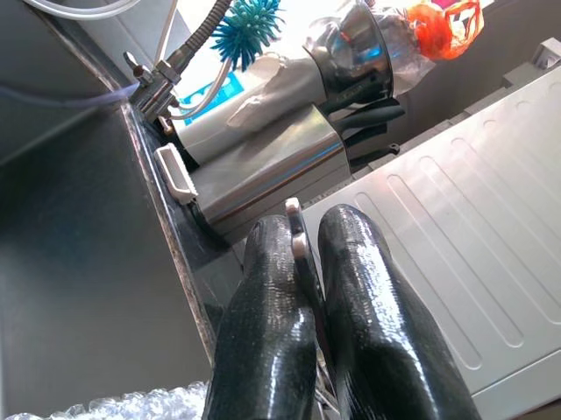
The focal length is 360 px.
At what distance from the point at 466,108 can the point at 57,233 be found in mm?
874

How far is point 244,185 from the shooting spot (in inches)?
18.62

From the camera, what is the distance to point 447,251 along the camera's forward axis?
0.680 m

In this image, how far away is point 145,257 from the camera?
0.359 metres

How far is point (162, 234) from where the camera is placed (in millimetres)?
366

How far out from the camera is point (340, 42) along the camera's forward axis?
0.508 meters

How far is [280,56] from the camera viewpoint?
48.2 cm

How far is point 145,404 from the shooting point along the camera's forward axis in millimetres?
148

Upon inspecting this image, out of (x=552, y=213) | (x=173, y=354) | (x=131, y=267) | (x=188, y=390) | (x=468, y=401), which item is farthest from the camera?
(x=552, y=213)

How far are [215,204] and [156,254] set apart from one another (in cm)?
13.0

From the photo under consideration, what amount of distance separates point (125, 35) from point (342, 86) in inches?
12.18

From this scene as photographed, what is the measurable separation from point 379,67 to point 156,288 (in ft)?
1.364

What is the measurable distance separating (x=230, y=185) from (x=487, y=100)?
0.683 meters

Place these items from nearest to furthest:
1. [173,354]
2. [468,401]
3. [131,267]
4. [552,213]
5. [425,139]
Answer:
[468,401], [173,354], [131,267], [552,213], [425,139]

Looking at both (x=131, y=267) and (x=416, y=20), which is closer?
(x=131, y=267)

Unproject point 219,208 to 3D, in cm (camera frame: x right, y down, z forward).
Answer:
(-8.6, 0.0, 47.2)

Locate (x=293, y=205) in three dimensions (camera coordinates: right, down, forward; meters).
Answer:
(0.002, -0.001, 0.080)

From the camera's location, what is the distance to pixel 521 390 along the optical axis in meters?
0.579

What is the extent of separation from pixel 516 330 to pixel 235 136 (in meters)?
0.589

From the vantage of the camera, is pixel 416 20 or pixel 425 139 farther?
pixel 425 139

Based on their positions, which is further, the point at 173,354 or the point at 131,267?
the point at 131,267

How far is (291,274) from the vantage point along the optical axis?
67 mm

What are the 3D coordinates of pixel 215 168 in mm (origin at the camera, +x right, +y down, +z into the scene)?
(-97, -58, 497)
